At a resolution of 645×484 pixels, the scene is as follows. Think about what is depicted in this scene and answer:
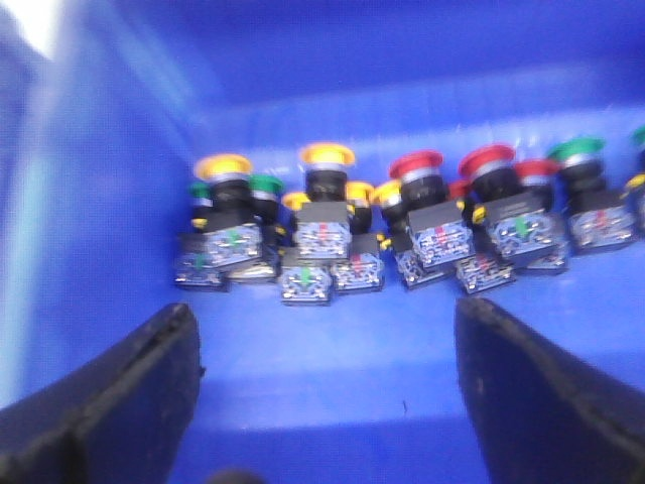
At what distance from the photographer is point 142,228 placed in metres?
0.315

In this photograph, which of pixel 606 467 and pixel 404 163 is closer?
pixel 606 467

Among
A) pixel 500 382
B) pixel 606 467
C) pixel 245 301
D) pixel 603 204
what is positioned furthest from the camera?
pixel 245 301

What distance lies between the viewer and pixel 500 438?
9.3 cm

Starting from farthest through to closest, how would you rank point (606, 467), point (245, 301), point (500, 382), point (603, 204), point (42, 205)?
point (245, 301), point (603, 204), point (42, 205), point (500, 382), point (606, 467)

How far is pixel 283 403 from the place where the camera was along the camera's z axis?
1.128ft

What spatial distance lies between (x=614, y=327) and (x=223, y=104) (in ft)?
1.083

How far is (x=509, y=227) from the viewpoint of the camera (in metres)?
0.302

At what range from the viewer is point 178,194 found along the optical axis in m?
0.373

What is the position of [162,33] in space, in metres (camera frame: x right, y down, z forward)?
(-0.107, -0.123, 0.330)

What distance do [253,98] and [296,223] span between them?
123 millimetres

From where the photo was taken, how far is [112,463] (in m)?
0.073

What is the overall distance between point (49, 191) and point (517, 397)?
0.737ft

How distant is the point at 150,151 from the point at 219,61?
8.4 cm

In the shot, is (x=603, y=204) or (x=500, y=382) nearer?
(x=500, y=382)

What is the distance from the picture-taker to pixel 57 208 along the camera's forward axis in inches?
9.41

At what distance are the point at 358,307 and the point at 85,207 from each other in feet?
0.625

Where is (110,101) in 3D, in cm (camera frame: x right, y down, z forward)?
(-12.6, -7.0, 29.5)

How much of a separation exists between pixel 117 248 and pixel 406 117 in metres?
0.236

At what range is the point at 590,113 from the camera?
0.375m

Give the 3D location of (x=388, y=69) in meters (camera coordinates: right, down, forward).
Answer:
(0.050, -0.115, 0.380)

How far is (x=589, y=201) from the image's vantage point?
1.072 feet
